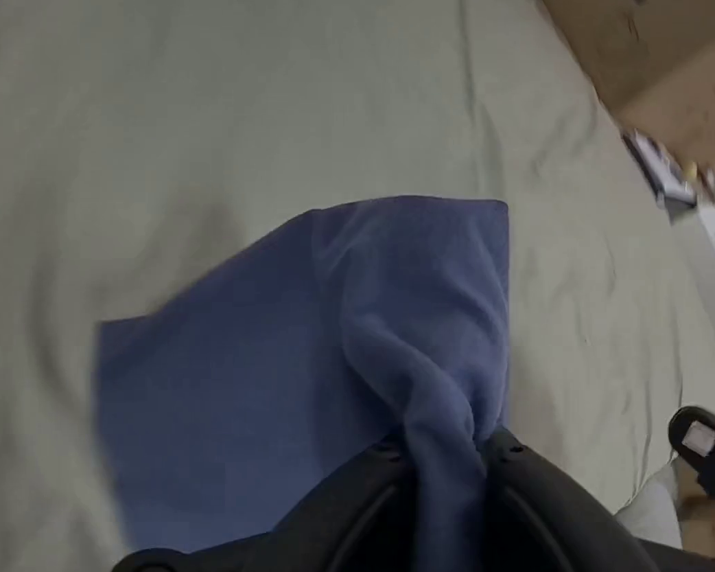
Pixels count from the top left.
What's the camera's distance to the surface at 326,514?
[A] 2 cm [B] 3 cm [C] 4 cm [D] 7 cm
D
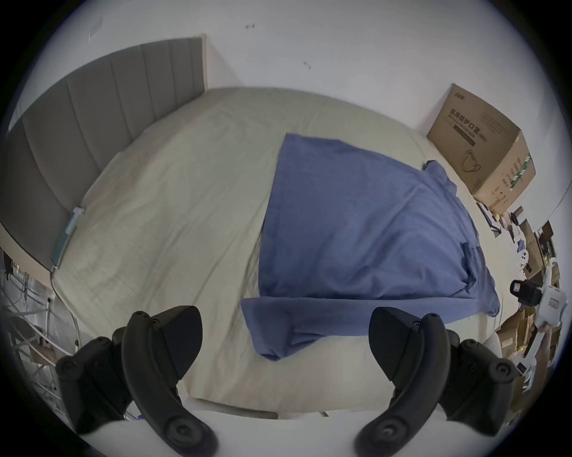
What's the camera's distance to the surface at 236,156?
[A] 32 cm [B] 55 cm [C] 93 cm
A
